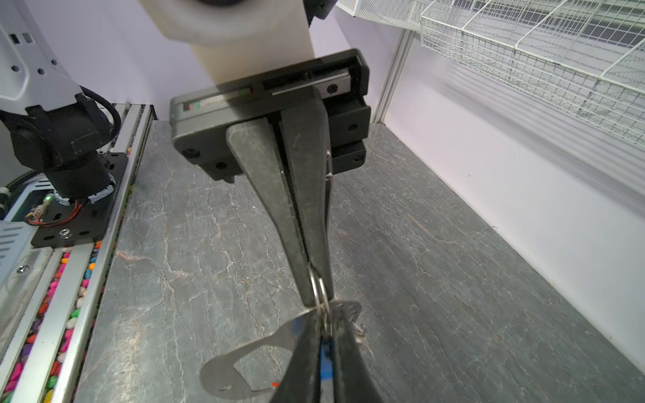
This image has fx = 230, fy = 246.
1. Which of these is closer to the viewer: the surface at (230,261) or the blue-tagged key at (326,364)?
the blue-tagged key at (326,364)
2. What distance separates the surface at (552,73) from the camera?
about 31.8cm
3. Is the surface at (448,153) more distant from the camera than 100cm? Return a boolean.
false
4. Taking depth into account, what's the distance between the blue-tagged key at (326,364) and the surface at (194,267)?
about 31.7cm
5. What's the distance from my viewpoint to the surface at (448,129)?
about 63.8cm
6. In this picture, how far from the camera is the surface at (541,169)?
about 46.7cm
